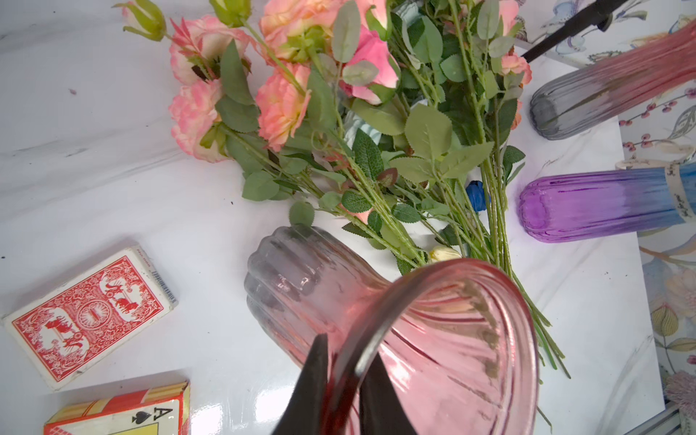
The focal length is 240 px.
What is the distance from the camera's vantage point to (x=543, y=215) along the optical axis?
385 mm

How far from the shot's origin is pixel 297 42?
0.632 feet

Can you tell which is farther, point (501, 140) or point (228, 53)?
point (501, 140)

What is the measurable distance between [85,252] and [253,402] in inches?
8.06

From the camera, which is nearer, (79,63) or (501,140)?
(79,63)

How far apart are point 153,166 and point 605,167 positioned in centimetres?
83.1

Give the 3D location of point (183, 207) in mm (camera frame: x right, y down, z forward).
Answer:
(-163, -4, 247)

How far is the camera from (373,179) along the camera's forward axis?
0.255 metres

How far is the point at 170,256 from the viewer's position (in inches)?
9.37

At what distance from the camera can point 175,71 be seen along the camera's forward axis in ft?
0.740

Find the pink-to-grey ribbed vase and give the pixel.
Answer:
(294, 272)

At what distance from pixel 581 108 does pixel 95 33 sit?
657 millimetres

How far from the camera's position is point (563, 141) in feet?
1.629

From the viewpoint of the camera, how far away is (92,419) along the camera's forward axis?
0.624 feet

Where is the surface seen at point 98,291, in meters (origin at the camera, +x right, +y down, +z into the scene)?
(-0.205, 0.062, 0.203)

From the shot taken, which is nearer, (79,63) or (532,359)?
(532,359)

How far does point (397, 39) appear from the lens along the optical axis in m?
0.276

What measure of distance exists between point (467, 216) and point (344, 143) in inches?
8.89
